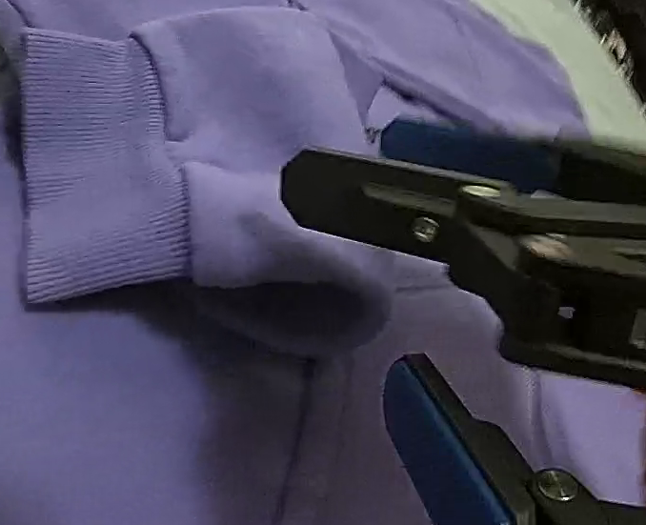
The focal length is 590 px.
Work out which of pixel (604, 350) and pixel (166, 154) is closer to the camera. Reply in plain English.
The nearer one is pixel (604, 350).
Would pixel (38, 24) be farther from the viewpoint than pixel (535, 252)? (yes/no)
Yes.
Please determine how far apart pixel (38, 24) and pixel (353, 277) are. Reply in plain English.
Roughly 12.9 cm.
Is pixel (353, 277) less than 7 cm from the camera? (yes/no)
No.
which one is more distant pixel (152, 134) or pixel (468, 334)
Reply in plain English.
Farther: pixel (468, 334)
Give an estimate of the distance between pixel (152, 134) and pixel (468, 334). Reply in plain English.
About 15.2 cm apart.
